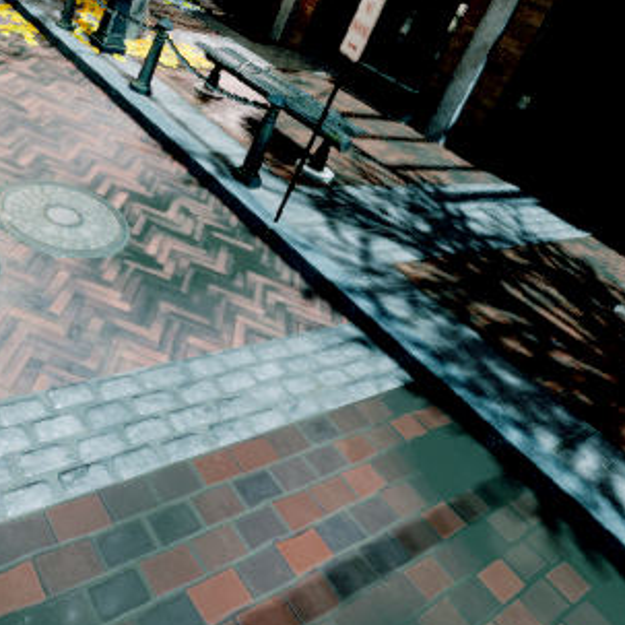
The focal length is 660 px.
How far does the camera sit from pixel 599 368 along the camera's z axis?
6058mm

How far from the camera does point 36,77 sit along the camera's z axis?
21.2 feet

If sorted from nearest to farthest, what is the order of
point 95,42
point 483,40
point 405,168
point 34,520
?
1. point 34,520
2. point 95,42
3. point 405,168
4. point 483,40

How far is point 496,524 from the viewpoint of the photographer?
4099 millimetres

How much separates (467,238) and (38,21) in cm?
593

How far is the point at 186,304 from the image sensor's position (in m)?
4.42

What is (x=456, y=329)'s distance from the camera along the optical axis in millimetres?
5490

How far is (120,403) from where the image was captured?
11.3 ft

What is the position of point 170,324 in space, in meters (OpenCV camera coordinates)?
(-0.91, 0.07, 4.16)

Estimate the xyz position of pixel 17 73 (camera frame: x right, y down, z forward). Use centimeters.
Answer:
(-316, -256, 636)

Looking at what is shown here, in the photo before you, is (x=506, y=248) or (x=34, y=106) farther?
(x=506, y=248)

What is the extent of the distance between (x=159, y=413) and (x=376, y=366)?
1784mm

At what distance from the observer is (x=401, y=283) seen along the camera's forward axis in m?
5.73

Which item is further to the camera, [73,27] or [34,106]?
[73,27]

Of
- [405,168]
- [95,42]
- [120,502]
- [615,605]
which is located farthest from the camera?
[405,168]

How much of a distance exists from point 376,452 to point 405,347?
102 cm

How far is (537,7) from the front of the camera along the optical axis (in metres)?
9.23

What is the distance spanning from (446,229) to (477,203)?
4.76 feet

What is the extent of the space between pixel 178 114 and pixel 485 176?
483cm

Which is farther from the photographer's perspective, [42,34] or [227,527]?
[42,34]

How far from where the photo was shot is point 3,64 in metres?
6.37

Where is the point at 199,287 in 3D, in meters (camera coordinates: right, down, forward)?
(-0.81, -0.19, 4.64)

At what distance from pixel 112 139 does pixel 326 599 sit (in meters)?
4.47
